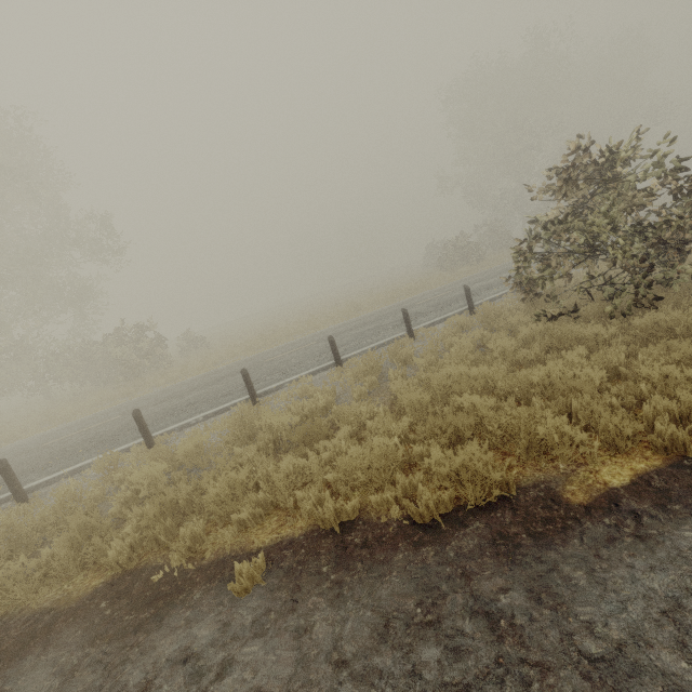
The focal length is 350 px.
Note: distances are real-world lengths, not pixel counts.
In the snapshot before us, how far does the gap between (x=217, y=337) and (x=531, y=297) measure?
27480mm

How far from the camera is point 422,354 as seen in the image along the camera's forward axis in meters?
8.68

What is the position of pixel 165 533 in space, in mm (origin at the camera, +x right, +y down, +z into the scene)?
(-2539, 2645, 4879)

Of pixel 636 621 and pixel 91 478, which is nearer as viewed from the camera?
pixel 636 621

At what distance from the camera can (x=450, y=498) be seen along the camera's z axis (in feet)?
12.7

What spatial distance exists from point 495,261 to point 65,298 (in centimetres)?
3035

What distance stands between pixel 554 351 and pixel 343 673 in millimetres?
6036

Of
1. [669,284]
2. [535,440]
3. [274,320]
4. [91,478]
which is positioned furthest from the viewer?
[274,320]

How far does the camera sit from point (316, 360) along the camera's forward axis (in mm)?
11367

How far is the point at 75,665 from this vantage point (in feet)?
11.4

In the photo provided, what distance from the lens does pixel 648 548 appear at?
2.92m

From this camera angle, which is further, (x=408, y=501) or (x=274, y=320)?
(x=274, y=320)

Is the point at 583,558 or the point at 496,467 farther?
the point at 496,467

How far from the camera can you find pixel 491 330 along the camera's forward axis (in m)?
9.20

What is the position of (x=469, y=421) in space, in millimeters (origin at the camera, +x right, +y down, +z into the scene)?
(1623, 985, 4535)

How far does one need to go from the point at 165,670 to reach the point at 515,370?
6.47 metres

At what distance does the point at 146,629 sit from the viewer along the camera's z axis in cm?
362

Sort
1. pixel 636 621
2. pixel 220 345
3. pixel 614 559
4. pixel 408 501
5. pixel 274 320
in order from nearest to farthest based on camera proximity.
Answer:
pixel 636 621, pixel 614 559, pixel 408 501, pixel 220 345, pixel 274 320

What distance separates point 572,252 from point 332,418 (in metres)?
6.21

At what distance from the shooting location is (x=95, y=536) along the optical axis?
483 cm

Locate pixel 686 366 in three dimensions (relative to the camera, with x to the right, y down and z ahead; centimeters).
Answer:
(463, 27, 471)

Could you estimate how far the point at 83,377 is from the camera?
2020 cm
